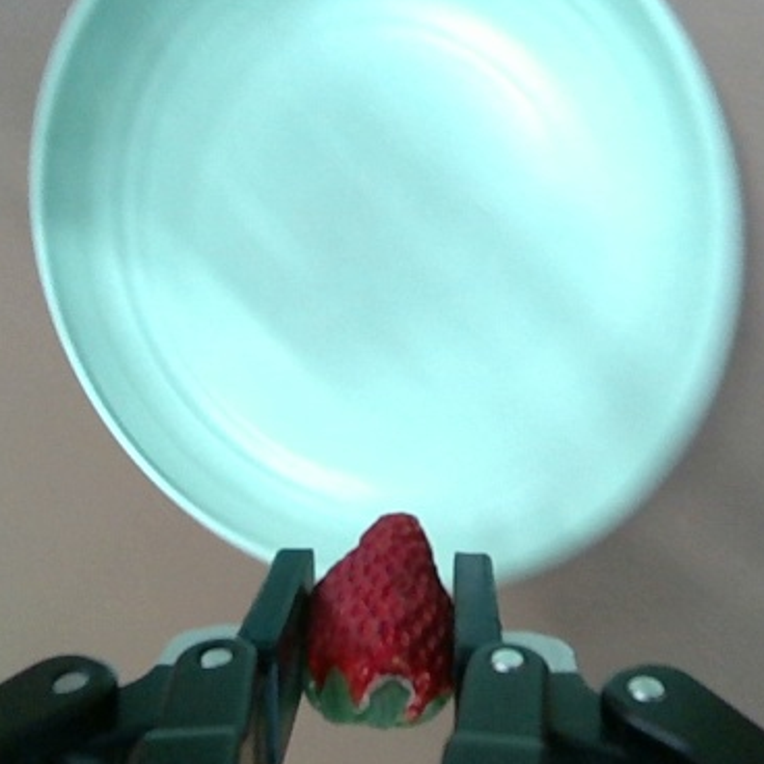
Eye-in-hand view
Grasp planning: width of the red strawberry @ <380, 619>?
(a) 1.3 cm
(b) 2.6 cm
(c) 5.2 cm
b
Okay, and how long is the red strawberry @ <380, 619>?
(a) 3.7 cm
(b) 5.3 cm
a
quick check: the mint-green plate @ <385, 189> or the red strawberry @ <380, 619> closer to cam?
(a) the mint-green plate
(b) the red strawberry
b
